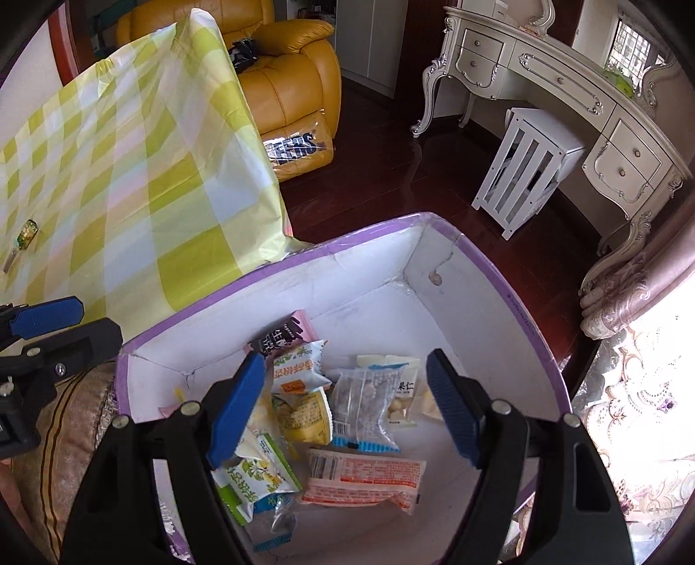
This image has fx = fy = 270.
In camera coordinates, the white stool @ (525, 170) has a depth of 71.8 cm.
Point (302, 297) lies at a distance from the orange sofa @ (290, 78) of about 87.4 cm.
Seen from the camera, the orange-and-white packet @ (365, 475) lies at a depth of 17.4 cm.
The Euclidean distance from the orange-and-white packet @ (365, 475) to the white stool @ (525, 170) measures 98.8 cm.
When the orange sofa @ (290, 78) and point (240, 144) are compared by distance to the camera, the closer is point (240, 144).
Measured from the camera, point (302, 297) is 24.8 cm away.
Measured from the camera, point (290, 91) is 72.4 cm away.
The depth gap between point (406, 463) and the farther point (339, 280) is 6.7 cm.
